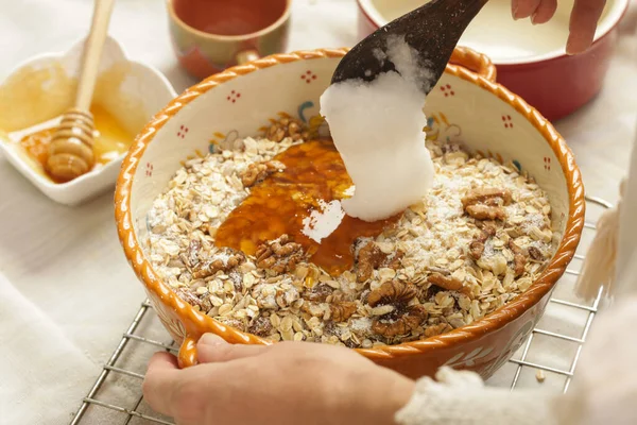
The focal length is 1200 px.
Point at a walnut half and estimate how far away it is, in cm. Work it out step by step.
Position in the image: (400, 322)
Opposite edges: (373, 330), (426, 312)
Size in the image = sqrt((426 - 373)**2 + (330 - 312)**2) = 56 px
Real size ~ 2.9 cm
Distance = focal length * real size / size in the image = 1200 * 2.9 / 56 = 62.1 cm
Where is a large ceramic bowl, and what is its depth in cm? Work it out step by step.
Position in the image: (300, 97)
Opposite edges: (125, 160), (581, 215)
Size in the image = sqrt((581 - 125)**2 + (215 - 160)**2) = 459 px
Real size ~ 26.4 cm
Distance = focal length * real size / size in the image = 1200 * 26.4 / 459 = 69.0 cm
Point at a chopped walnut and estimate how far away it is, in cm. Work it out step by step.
Position in the image: (219, 264)
Opposite edges: (192, 274), (242, 254)
Size in the image = sqrt((242 - 192)**2 + (274 - 254)**2) = 54 px
Real size ~ 2.9 cm
Distance = focal length * real size / size in the image = 1200 * 2.9 / 54 = 64.4 cm
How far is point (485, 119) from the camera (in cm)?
71.0
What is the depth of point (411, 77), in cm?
63.3
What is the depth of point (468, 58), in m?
0.725
